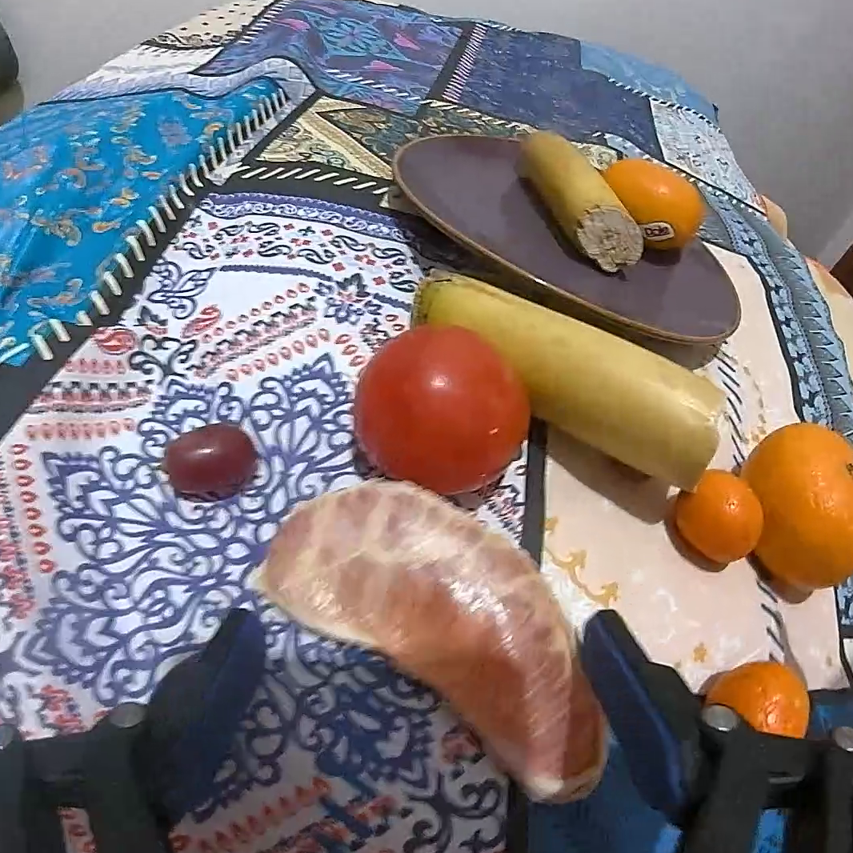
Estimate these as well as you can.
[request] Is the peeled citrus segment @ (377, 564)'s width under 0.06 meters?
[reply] yep
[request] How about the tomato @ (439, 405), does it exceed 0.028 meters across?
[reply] yep
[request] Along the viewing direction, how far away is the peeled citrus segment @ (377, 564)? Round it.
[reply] ~0.12 meters
